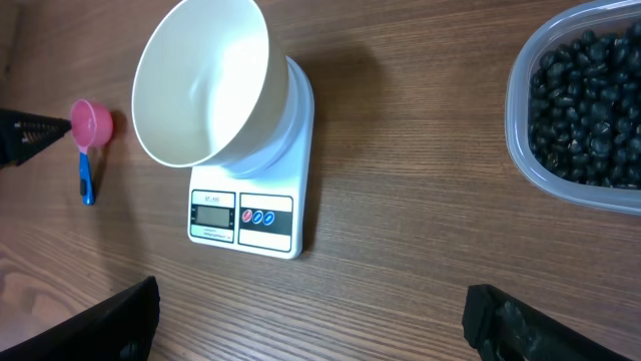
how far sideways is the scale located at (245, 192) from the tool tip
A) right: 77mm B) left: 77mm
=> B
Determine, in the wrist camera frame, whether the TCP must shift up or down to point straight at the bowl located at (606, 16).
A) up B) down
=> A
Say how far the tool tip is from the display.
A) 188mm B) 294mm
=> B
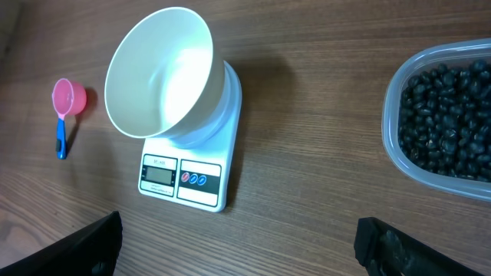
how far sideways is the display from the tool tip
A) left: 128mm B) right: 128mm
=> A
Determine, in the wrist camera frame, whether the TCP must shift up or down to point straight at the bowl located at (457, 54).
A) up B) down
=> A
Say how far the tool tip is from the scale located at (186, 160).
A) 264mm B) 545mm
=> A
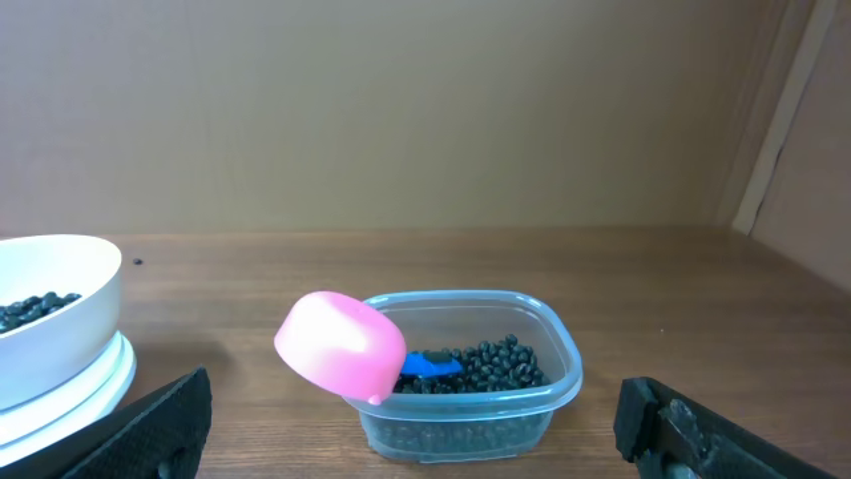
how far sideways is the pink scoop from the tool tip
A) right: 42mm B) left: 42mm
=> B
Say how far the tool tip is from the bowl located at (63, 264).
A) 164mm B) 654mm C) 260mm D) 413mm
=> D
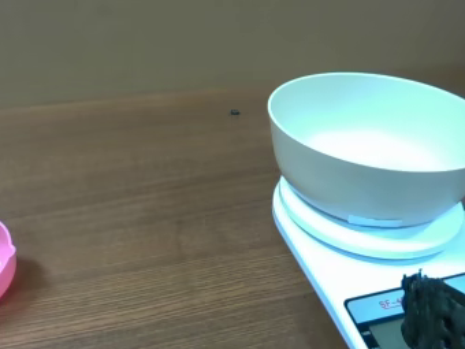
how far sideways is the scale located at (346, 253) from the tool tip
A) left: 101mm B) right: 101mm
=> B
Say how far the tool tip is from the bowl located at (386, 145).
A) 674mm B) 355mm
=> B
